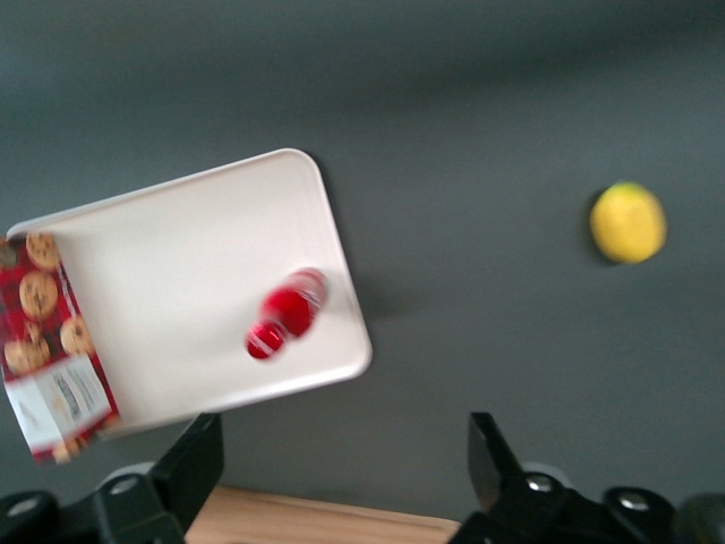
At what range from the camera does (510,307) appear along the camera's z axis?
1.598 ft

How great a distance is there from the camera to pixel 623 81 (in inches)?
17.63

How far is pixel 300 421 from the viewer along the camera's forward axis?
51.3 centimetres

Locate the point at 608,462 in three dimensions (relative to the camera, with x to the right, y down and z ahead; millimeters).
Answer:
(286, 226, 513)

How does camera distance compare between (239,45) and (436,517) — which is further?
(436,517)

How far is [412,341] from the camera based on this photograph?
49.6 centimetres

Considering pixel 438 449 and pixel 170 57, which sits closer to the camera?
pixel 170 57

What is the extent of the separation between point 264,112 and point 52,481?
0.515 meters

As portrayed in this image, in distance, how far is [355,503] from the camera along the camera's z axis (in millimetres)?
525

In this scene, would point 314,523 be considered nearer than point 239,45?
No

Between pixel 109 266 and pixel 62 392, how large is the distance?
138mm

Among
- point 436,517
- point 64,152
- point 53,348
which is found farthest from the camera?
point 436,517

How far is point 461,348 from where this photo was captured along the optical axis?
1.626ft

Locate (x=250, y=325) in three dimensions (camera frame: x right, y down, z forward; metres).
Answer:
(-0.132, 0.060, 0.495)

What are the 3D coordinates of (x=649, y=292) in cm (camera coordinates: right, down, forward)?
(31.4, 2.3, 48.1)

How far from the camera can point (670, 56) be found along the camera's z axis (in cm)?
44.3

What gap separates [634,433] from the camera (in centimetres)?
50.7

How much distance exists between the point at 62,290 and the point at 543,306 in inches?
20.77

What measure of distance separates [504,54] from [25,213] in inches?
21.61

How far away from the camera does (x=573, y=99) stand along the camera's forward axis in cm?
45.2

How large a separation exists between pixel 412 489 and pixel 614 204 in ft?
1.283

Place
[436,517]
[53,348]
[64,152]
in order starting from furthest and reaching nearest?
[436,517] > [64,152] > [53,348]

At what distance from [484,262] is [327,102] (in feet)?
0.786
